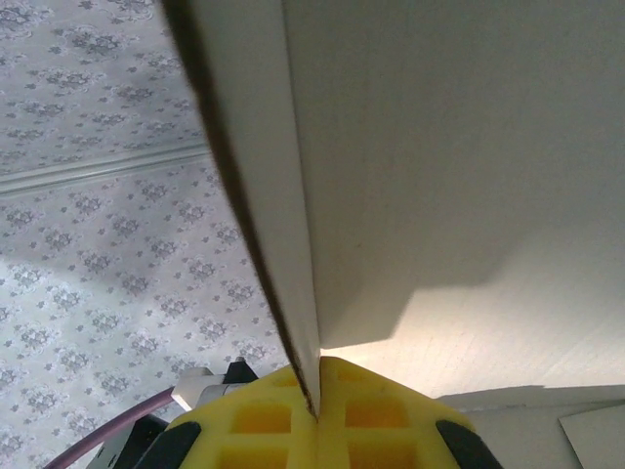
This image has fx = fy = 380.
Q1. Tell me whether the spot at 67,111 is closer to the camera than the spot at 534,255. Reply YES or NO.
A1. NO

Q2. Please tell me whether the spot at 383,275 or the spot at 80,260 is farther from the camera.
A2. Seen from the camera, of the spot at 383,275 and the spot at 80,260 the further one is the spot at 80,260.

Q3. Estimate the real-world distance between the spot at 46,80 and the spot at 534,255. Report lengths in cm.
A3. The spot at 46,80 and the spot at 534,255 are 60.2 cm apart.

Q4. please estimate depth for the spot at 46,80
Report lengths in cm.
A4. The spot at 46,80 appears at a camera distance of 49.0 cm.

